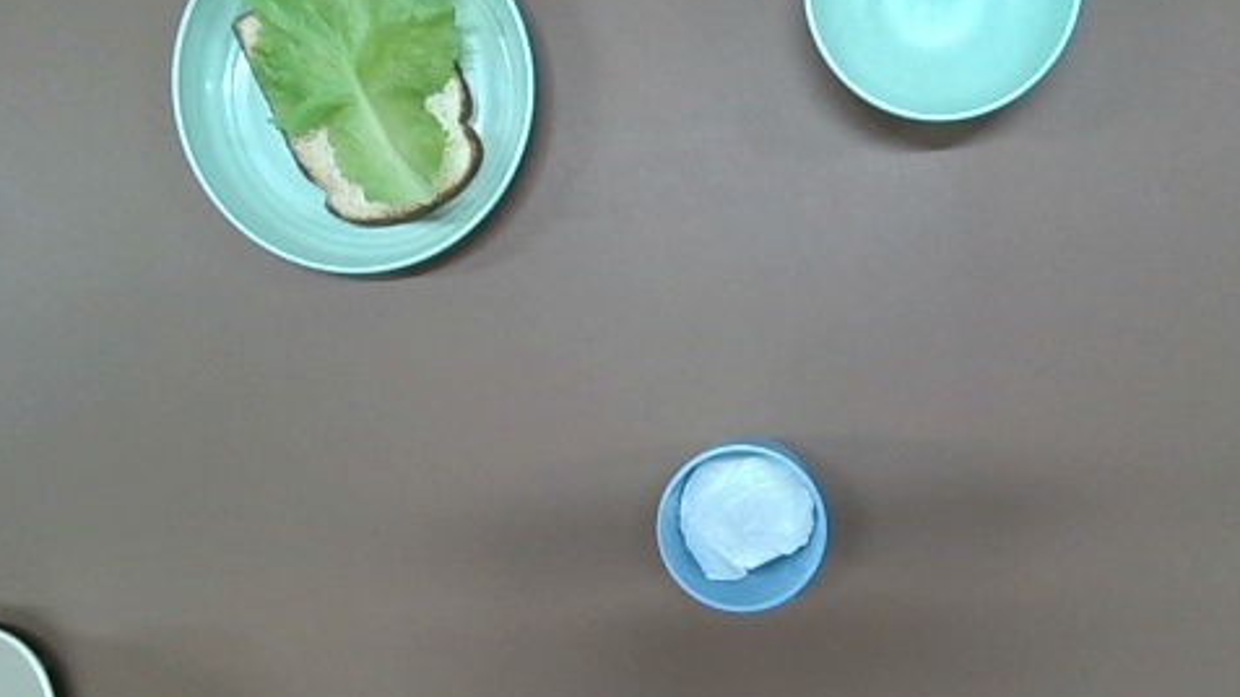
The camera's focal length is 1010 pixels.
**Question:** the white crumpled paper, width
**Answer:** 66 millimetres

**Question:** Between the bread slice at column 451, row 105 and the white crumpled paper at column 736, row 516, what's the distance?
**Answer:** 271 millimetres

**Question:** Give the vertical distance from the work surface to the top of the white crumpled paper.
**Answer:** 63 millimetres

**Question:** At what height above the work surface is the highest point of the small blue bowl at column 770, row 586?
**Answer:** 83 millimetres

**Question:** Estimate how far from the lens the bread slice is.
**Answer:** 548 millimetres

